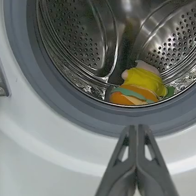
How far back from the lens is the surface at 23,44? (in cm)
32.5 centimetres.
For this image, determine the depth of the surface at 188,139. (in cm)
37.0 centimetres.
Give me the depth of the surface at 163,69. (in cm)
69.2 centimetres.
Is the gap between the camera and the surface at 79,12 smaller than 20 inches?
No.
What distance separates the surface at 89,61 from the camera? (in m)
0.726 metres.
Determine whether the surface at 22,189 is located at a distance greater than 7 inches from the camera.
Yes.
